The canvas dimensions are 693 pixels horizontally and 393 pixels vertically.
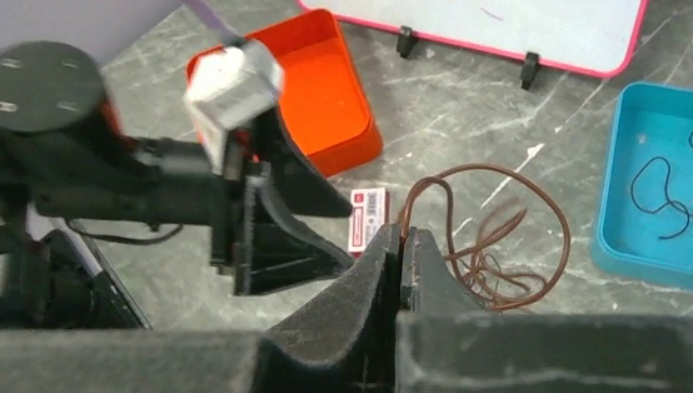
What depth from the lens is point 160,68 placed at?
744 mm

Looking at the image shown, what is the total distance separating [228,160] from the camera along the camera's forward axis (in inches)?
13.27

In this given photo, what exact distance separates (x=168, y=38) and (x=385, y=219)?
414 mm

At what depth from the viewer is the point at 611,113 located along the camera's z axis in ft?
1.821

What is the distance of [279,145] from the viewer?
401mm

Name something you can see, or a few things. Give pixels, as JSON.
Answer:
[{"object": "brown cable", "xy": [515, 237]}]

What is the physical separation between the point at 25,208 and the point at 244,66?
170 millimetres

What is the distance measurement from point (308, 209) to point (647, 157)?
1.161 feet

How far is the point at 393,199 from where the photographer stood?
588 mm

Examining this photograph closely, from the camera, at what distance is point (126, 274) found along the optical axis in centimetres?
64.2

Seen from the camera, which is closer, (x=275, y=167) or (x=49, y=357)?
(x=49, y=357)

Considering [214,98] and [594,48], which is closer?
[214,98]

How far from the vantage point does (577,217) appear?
0.527m

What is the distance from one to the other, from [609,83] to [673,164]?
11.7cm

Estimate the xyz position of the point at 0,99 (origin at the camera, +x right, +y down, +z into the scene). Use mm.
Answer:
(-165, -47, 286)

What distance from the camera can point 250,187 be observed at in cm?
33.0

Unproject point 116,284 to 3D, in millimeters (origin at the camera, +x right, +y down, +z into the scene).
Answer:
(-248, 96, 642)

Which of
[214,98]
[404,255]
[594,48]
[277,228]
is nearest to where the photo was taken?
[404,255]
